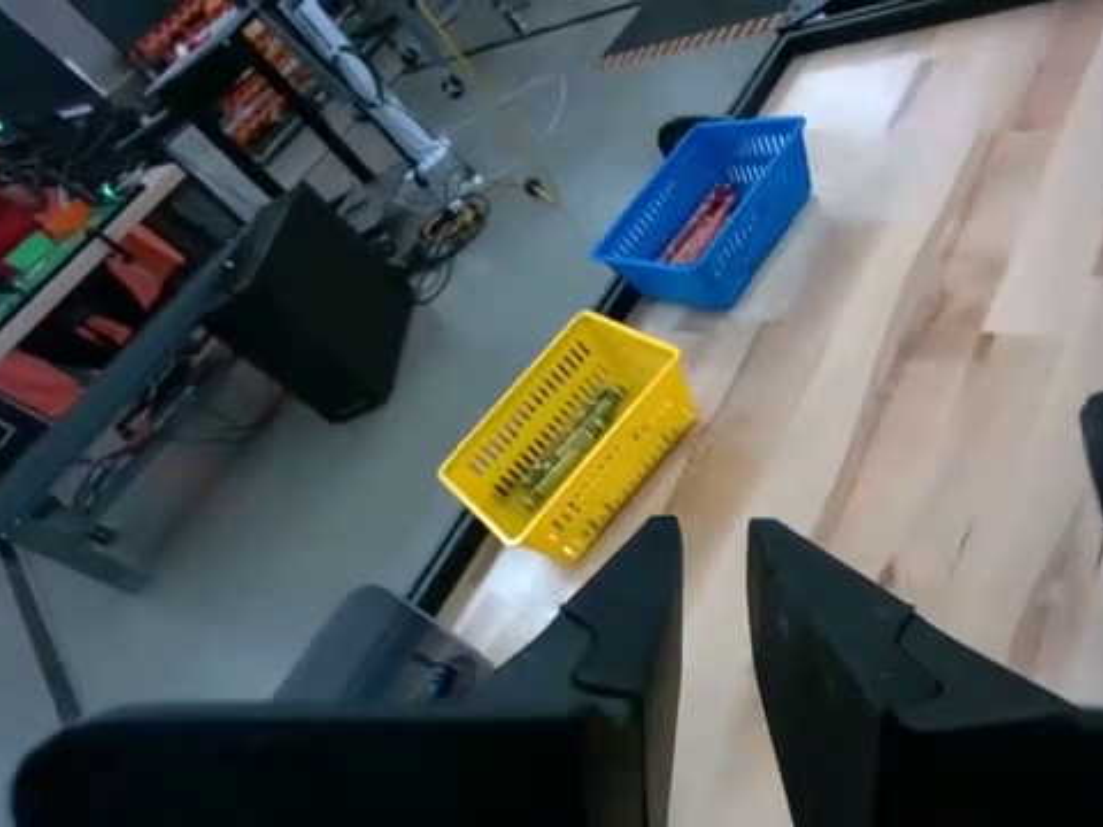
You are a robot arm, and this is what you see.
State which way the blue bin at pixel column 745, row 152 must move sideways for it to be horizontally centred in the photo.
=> left
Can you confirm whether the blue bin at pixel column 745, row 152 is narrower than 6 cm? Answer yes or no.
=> no
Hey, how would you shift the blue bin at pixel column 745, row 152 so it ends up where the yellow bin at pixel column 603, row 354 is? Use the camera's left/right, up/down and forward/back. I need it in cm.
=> left: 10.8 cm / down: 16.3 cm / back: 5.4 cm
